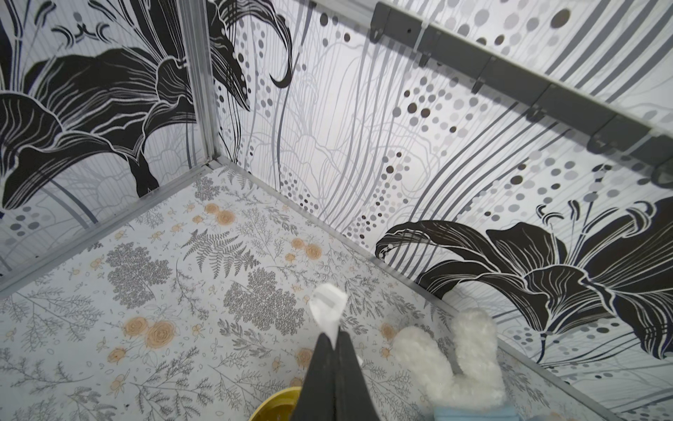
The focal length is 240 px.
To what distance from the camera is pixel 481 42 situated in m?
0.301

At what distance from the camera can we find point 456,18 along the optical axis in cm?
29.9

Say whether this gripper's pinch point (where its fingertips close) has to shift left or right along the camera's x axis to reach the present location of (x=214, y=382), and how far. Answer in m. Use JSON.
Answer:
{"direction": "left", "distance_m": 0.184}

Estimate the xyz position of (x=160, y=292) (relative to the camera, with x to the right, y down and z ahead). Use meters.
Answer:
(-0.306, 0.136, 0.418)

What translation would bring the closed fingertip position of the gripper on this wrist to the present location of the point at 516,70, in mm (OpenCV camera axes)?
(209, -200, 174)

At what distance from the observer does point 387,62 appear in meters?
0.365

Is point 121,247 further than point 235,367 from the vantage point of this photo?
Yes

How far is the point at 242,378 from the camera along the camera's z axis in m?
0.375

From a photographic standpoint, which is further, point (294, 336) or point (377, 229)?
point (377, 229)

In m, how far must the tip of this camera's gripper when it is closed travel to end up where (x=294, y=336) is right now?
0.380

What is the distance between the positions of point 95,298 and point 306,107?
48.0cm

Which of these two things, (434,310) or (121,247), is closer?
(121,247)

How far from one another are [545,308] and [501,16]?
0.488 m

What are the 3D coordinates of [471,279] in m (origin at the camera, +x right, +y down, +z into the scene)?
(0.299, 0.137, 0.508)

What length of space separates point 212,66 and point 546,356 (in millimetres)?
957

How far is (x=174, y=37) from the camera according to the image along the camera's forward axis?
1.521 ft

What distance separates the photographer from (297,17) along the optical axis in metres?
0.388

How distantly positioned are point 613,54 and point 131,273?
73.8 centimetres

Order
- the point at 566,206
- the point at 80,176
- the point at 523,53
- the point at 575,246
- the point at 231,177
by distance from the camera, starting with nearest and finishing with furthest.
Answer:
the point at 523,53, the point at 566,206, the point at 575,246, the point at 80,176, the point at 231,177

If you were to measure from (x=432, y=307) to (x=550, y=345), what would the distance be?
0.248 m

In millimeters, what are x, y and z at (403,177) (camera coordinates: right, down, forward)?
(138, -61, 460)

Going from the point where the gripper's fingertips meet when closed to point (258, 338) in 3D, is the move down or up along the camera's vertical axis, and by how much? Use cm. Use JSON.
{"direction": "down", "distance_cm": 15.9}

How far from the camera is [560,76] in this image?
11.13 inches

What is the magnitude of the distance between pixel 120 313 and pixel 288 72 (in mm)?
486

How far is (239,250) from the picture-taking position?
0.504 meters

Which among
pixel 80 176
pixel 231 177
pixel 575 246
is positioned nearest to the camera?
pixel 575 246

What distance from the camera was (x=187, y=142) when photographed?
0.610 m
